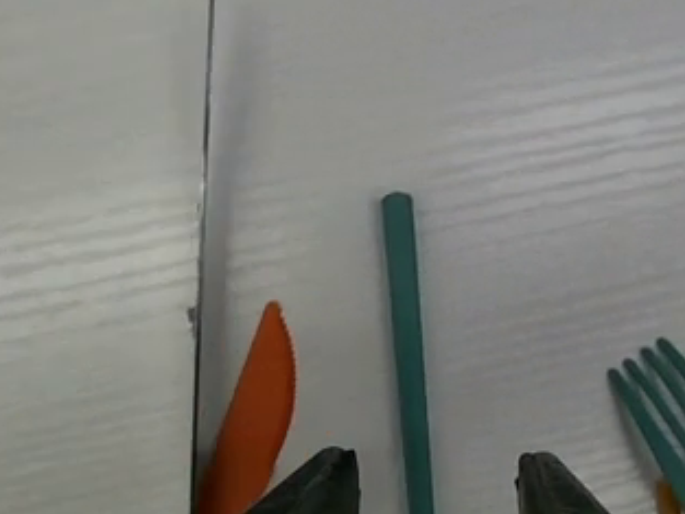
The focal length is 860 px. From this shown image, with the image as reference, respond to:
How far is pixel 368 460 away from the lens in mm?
194

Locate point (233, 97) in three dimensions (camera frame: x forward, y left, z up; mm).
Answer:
(194, 23, 33)

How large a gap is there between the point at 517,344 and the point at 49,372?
0.103 m

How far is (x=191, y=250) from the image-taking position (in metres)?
0.194

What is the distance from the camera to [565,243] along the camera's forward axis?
194 mm

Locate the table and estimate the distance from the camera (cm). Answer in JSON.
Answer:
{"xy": [681, 12], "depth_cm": 19.4}

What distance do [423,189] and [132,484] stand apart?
92 mm

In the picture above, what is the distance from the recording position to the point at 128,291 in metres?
0.194

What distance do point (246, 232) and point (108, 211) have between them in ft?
0.095

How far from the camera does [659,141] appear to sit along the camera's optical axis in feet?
0.636

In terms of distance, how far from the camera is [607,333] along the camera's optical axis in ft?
0.637

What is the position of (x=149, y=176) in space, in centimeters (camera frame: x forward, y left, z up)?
(19.4, 4.0, 1.7)

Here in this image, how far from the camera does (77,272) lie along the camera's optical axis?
0.194 meters

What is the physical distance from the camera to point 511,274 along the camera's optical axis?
19.4 centimetres

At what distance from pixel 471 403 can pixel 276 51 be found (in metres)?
0.088
